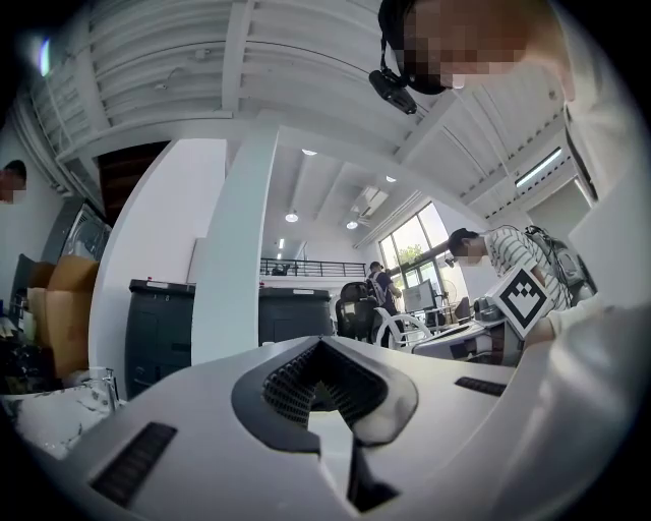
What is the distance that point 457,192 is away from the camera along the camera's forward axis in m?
2.28

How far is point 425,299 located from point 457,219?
3.82 meters

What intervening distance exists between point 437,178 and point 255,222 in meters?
2.84

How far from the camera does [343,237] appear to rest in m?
8.44

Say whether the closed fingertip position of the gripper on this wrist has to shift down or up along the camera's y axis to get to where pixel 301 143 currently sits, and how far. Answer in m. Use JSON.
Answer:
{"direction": "up", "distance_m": 1.206}

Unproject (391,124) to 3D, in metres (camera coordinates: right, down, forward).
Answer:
(0.765, -1.534, 1.314)

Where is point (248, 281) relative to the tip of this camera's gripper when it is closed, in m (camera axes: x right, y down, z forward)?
(-0.280, 0.023, 0.415)

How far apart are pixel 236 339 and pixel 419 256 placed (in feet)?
21.63

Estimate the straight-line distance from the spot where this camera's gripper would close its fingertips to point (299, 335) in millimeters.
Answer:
815

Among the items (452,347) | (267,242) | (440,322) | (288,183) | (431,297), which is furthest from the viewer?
(267,242)

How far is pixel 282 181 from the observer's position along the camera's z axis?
602.6 cm

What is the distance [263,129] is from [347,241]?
775.9cm

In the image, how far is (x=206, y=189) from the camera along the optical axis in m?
1.96

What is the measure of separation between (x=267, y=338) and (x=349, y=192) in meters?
6.89

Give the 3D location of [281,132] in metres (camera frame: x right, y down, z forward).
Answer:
(-0.393, -1.196, 1.168)

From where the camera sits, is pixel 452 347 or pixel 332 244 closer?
pixel 452 347

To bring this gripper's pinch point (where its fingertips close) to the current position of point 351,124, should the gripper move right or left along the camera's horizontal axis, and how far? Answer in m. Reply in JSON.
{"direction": "right", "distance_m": 0.298}

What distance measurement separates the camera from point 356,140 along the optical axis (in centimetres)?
139.7

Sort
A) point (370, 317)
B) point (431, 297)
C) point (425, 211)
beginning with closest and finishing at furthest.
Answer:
1. point (370, 317)
2. point (431, 297)
3. point (425, 211)

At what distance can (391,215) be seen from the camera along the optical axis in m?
6.00

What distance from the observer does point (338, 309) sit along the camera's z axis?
1.29 metres

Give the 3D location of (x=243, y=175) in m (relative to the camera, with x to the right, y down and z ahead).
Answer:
(-0.415, -0.443, 0.690)

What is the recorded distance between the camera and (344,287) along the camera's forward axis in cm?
142.3

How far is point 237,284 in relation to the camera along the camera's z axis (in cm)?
50.6

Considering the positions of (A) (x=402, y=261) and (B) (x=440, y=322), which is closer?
(B) (x=440, y=322)

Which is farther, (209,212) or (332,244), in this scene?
(332,244)

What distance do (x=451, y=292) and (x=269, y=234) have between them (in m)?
7.95
